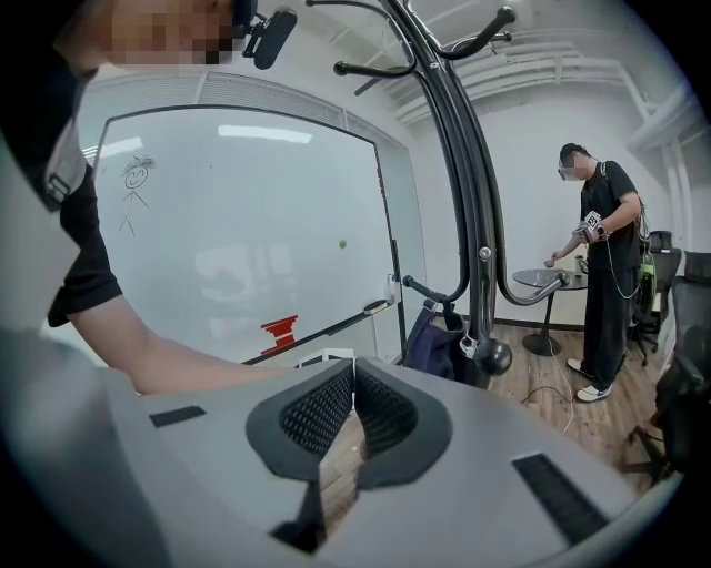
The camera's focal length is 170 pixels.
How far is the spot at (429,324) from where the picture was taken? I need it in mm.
Close to 228 mm.
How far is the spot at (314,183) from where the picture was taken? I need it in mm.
Close to 575 mm.
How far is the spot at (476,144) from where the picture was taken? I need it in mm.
Close to 132 mm.
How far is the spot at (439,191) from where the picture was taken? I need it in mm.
Close to 1786 mm.
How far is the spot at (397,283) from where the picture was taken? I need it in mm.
Close to 844 mm.
